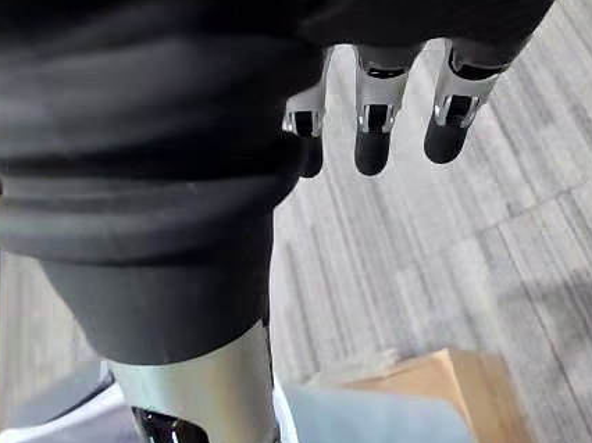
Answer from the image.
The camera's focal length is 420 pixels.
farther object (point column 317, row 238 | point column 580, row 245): Point column 317, row 238.
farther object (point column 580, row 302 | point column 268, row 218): Point column 580, row 302.
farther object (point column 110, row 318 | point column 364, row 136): Point column 364, row 136.
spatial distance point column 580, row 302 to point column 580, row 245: 74 mm.
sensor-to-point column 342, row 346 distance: 724 mm.
